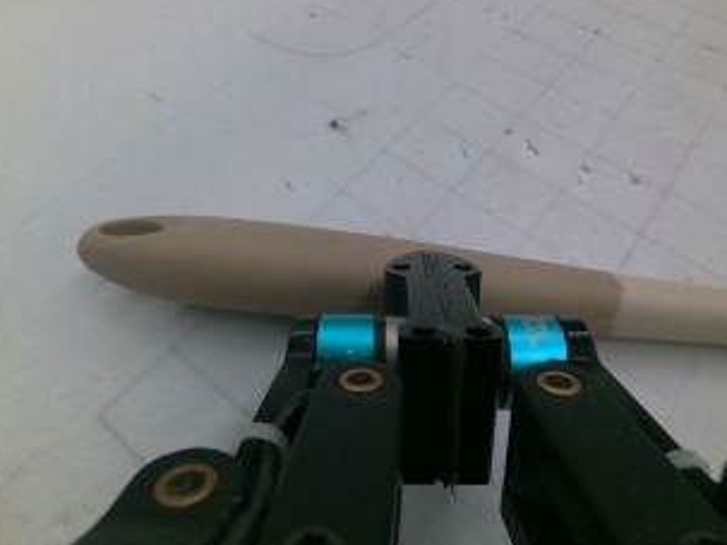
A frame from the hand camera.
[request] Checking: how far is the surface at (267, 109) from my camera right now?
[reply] Close to 15.8 cm.
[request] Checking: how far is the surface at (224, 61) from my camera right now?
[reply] Close to 17.1 cm.
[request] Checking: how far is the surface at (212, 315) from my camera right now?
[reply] Close to 12.0 cm.
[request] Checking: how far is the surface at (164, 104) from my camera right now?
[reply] Close to 15.9 cm.
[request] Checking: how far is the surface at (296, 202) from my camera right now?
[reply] Close to 13.9 cm.
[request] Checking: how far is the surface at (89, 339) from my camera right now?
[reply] Close to 11.6 cm.
